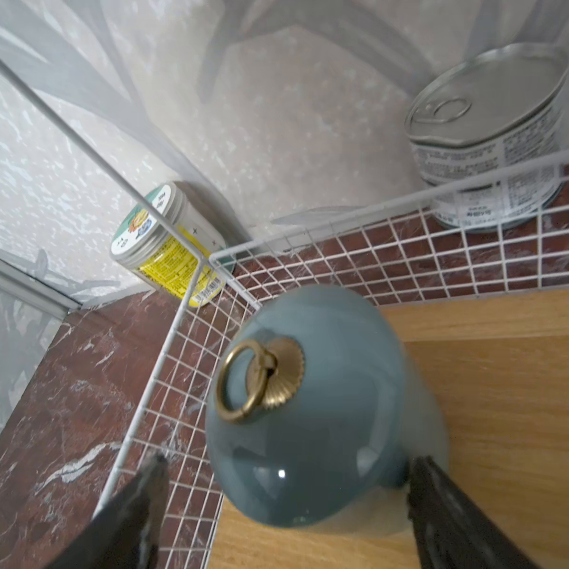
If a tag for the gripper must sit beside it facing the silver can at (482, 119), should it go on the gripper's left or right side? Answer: right
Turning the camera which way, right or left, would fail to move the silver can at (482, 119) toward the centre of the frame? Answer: left
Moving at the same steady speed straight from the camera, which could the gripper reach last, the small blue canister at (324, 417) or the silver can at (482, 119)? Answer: the silver can
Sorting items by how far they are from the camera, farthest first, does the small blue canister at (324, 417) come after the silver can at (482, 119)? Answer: yes
